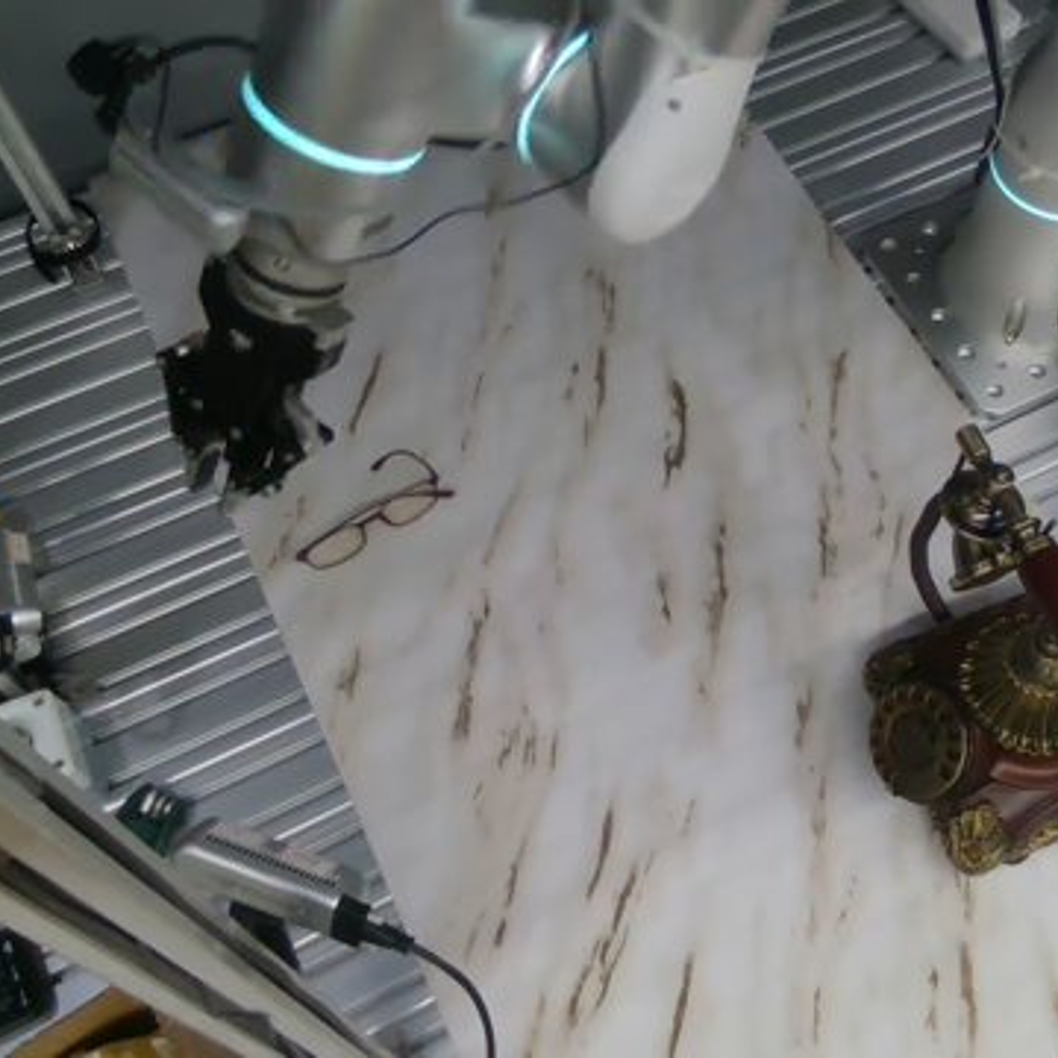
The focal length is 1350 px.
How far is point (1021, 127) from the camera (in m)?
1.040
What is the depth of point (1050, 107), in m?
1.003
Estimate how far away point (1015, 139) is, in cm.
105.3
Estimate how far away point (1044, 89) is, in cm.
99.9
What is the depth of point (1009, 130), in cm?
105.7
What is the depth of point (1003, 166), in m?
1.084
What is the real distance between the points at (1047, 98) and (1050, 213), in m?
0.107
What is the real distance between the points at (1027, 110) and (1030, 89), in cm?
1.6
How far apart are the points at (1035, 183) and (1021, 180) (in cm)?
1.4
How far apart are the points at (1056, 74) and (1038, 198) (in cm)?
11.4
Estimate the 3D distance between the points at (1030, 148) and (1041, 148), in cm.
1.1
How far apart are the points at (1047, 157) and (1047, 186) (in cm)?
2.9
